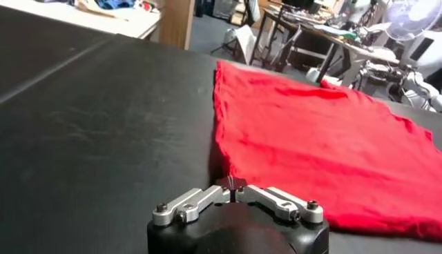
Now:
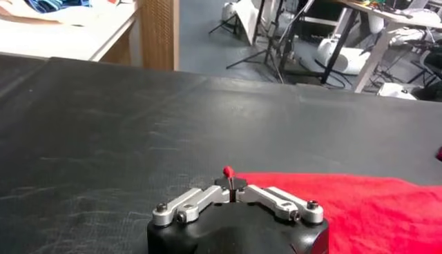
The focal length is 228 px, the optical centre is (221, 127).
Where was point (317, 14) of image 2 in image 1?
[308, 47]
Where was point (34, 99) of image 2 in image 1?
[114, 49]
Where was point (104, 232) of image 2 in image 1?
[159, 93]
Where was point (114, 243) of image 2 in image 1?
[163, 97]
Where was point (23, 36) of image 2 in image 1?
[95, 21]
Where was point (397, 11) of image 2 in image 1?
[364, 46]
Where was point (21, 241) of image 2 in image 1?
[126, 89]
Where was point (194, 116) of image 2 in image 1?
[199, 70]
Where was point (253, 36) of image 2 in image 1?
[250, 59]
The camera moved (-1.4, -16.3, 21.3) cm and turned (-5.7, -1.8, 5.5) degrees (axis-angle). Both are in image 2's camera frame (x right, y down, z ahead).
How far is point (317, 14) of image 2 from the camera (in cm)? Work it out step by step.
In image 1: (308, 47)
Lens distortion: small
Without the rotation = (308, 47) rotated by (5.7, 1.8, -5.5) degrees = (311, 10)
Shift in x = 311 - 317 = -6 px, too small to triangulate
Depth ~ 336.9 cm
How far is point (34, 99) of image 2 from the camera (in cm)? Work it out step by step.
In image 1: (114, 49)
Lens distortion: small
Without the rotation = (114, 49) rotated by (5.7, 1.8, -5.5) degrees = (111, 35)
Shift in x = 111 - 34 = 77 px
Pixels from centre = 111 - 221 = -110 px
Depth = (focal length * move right - pixels from centre * move ahead) / shift = (228 * (-1.4) - (-110) * 21.3) / 77 = (-319.2 - (-2343)) / 77 = 2023.8 / 77 = 26.3 cm
